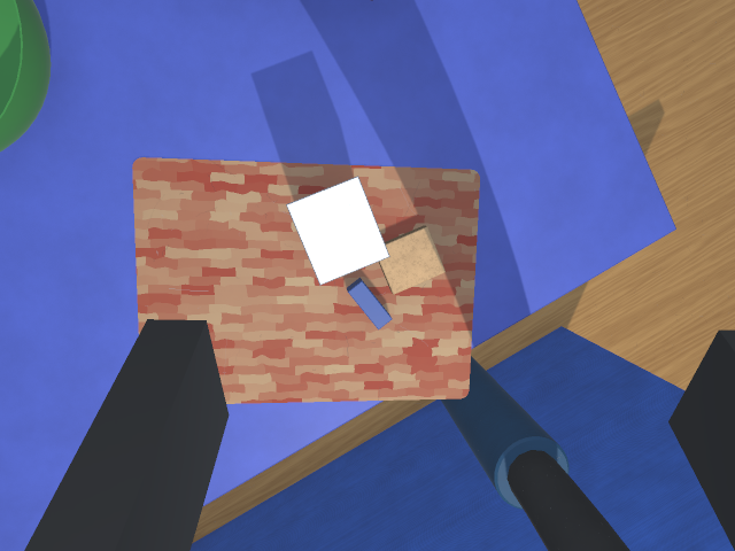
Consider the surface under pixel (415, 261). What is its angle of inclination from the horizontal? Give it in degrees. 0
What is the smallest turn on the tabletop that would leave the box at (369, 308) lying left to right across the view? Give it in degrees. 52
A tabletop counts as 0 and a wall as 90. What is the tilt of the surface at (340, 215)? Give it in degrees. 0
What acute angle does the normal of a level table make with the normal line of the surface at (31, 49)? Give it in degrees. 88
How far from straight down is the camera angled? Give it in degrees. 10
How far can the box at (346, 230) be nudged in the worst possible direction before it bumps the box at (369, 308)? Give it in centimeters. 3
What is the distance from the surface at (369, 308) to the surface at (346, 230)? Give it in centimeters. 16
